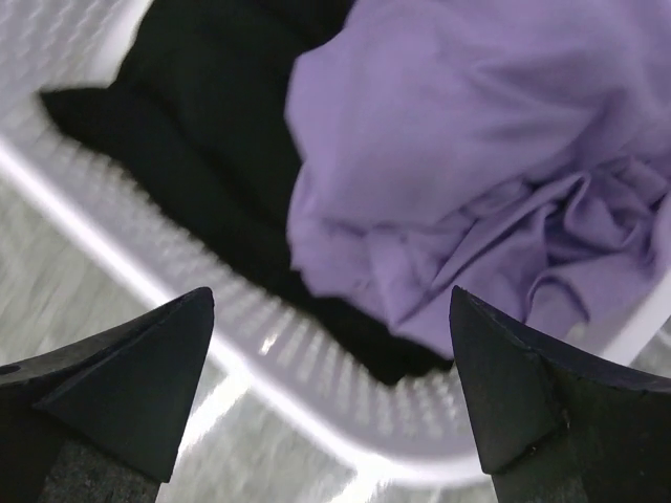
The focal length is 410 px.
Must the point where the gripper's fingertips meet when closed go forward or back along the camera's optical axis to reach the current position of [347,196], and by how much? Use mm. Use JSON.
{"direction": "forward", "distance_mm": 44}

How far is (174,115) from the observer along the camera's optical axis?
23.4 centimetres

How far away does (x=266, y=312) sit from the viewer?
0.751ft

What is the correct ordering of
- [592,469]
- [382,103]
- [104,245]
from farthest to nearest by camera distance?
[104,245] → [382,103] → [592,469]

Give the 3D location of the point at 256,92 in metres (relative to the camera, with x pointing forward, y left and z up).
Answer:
(0.232, 0.049, 0.089)

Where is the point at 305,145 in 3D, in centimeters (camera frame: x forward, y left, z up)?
(21.3, 2.0, 5.4)

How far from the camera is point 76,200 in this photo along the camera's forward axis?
0.21 metres

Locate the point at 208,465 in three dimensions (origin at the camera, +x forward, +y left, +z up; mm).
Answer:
(266, 88, -140)

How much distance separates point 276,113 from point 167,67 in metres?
0.07

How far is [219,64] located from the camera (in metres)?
0.24

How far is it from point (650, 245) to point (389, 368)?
0.461 feet

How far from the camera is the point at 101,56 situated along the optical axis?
257 millimetres

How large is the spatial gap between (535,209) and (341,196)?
0.290 ft

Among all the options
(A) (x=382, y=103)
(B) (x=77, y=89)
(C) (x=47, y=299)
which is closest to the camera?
(A) (x=382, y=103)

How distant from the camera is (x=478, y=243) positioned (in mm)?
186

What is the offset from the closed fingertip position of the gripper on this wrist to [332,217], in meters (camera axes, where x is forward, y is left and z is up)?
(0.058, 0.000, 0.035)

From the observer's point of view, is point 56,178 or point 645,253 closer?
point 645,253

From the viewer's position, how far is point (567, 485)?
0.242ft

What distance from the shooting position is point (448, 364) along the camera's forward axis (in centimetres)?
23.4

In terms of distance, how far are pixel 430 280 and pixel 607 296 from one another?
78 mm

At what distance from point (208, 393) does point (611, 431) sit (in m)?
0.25

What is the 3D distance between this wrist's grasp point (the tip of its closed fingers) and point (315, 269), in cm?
8.0

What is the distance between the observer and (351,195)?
192 millimetres

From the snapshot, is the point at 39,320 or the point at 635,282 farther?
the point at 39,320

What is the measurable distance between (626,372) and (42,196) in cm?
24.2

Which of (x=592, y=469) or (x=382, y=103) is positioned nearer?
(x=592, y=469)

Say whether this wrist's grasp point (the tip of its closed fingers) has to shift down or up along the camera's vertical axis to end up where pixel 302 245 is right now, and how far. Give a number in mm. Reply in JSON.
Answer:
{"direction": "up", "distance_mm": 21}
